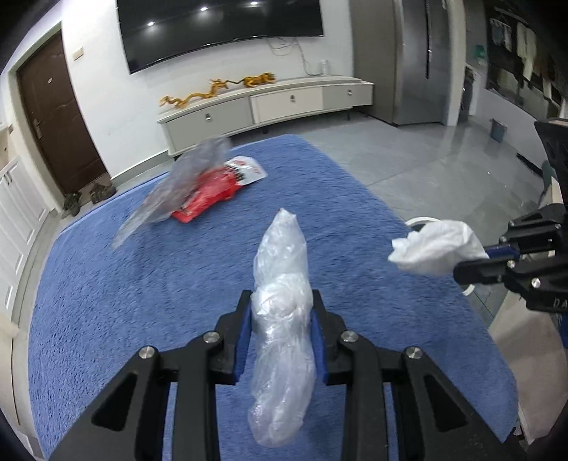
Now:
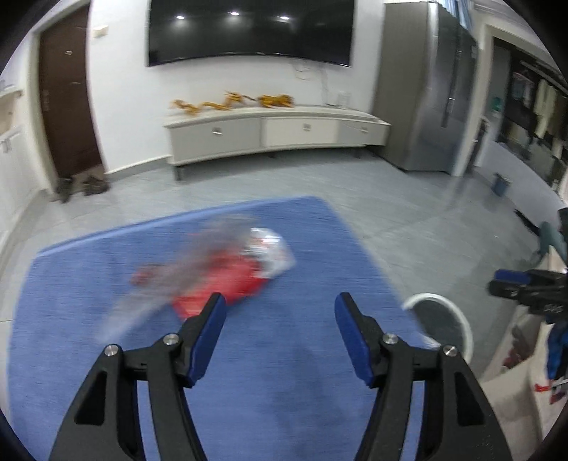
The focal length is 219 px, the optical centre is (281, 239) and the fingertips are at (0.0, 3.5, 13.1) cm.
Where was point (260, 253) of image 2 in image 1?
[241, 168]
